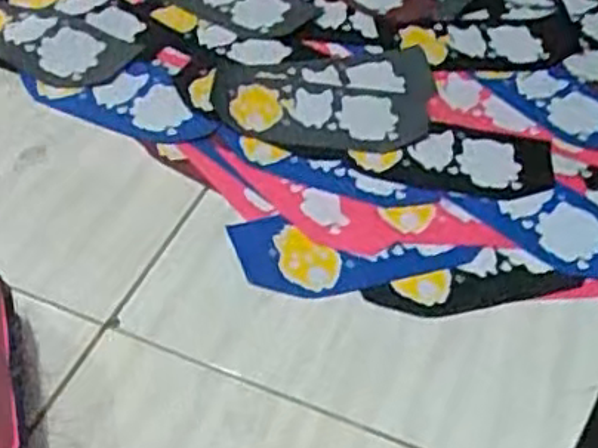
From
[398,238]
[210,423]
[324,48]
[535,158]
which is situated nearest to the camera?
[210,423]

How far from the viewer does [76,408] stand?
60.3 centimetres

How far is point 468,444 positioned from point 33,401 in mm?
317

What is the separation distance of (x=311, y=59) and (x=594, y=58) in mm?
325

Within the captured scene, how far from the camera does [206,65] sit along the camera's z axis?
2.962ft

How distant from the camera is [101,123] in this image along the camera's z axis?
83.3cm

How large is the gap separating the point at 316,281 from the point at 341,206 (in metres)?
0.092

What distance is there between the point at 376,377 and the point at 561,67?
0.475 meters

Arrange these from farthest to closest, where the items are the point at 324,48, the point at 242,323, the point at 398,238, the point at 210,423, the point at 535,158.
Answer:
the point at 324,48 > the point at 535,158 > the point at 398,238 > the point at 242,323 > the point at 210,423

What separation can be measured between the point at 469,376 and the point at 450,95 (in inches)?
13.64

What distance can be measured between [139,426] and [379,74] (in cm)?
46.8

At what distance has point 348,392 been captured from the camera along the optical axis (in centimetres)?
62.8

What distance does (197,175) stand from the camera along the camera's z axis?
30.89 inches

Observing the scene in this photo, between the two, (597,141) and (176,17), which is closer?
(597,141)

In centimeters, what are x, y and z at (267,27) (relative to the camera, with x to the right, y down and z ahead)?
(-3.6, -22.6, 95.2)

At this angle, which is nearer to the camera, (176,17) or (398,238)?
(398,238)

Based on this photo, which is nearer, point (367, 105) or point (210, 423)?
point (210, 423)

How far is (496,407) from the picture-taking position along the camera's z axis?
624 millimetres

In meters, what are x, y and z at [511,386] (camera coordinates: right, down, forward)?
(0.163, 0.125, 0.636)

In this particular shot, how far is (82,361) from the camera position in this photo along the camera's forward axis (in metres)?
0.639

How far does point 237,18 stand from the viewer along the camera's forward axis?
963 millimetres

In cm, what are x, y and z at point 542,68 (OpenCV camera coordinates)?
(27.4, -17.5, 92.4)

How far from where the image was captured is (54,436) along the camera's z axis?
1.920ft
